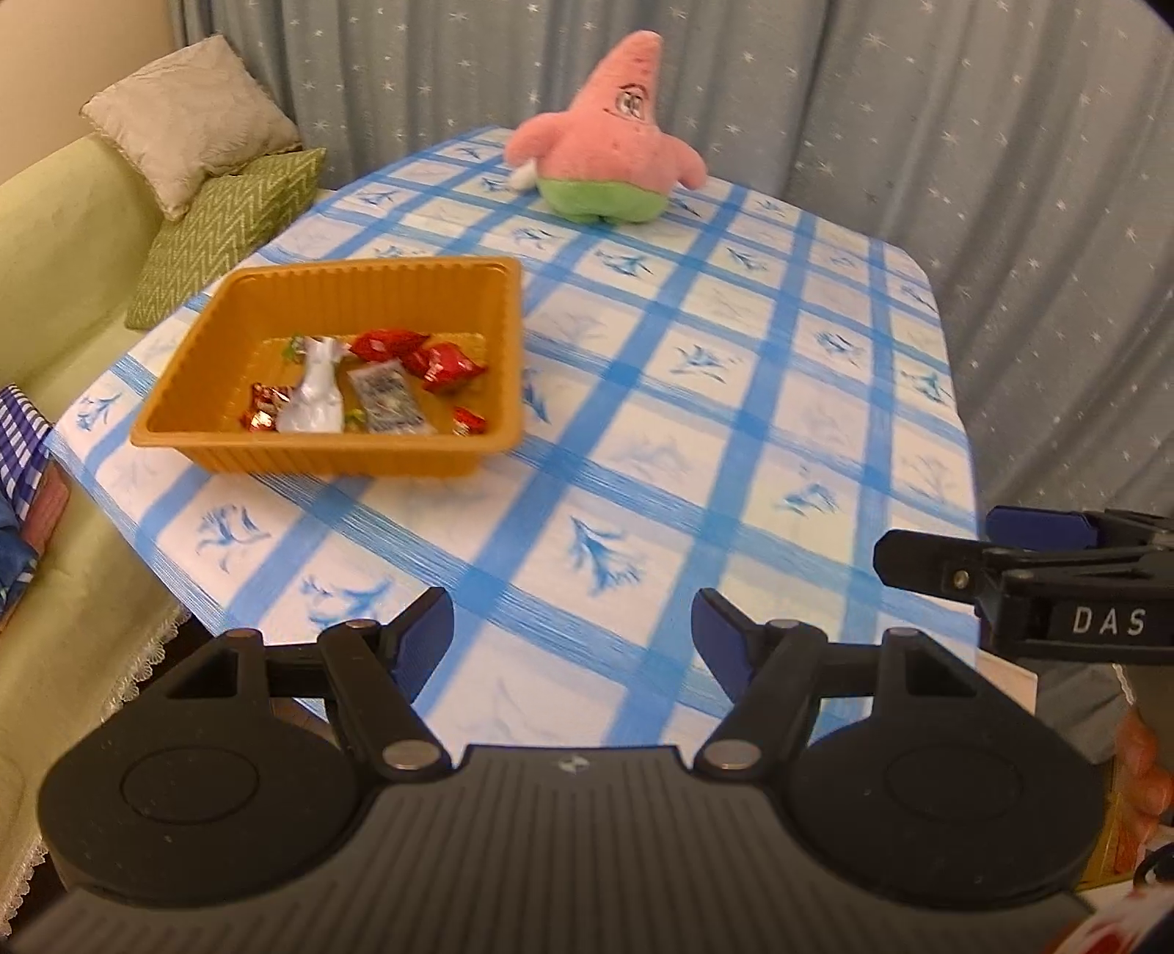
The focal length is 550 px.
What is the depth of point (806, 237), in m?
0.689
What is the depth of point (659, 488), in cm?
38.4
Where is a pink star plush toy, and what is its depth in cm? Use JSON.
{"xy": [610, 162], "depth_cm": 53.6}
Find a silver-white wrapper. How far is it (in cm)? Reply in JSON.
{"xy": [314, 397], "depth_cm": 36.7}
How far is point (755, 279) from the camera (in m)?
0.584
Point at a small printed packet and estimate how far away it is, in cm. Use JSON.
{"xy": [386, 401], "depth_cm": 38.0}
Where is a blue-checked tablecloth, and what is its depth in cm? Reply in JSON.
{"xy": [734, 412], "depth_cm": 44.1}
